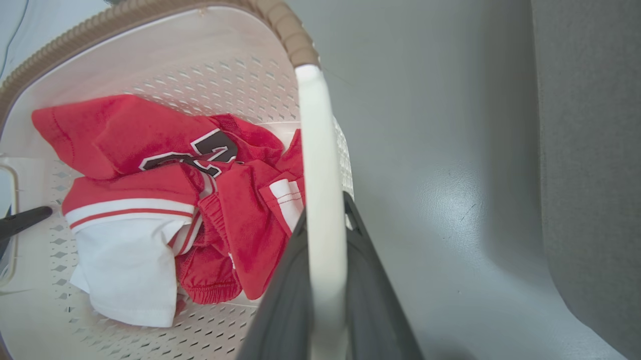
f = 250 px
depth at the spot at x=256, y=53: 14.0 cm
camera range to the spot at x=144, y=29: 12.5 cm
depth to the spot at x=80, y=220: 19.3 cm
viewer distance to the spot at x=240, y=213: 20.1 cm
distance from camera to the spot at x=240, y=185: 20.4 cm
